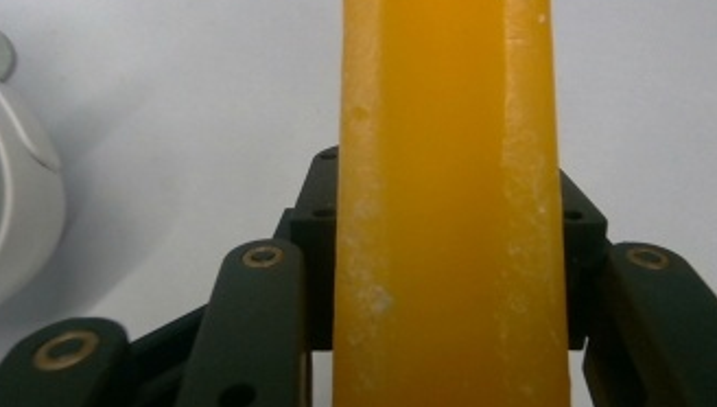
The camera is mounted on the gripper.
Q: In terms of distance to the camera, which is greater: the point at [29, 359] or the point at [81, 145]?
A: point at [81, 145]
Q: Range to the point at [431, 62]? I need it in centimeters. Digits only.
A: 7.4
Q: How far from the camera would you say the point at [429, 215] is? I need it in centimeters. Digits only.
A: 7.2
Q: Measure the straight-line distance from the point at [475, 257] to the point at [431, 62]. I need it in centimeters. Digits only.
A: 3.1
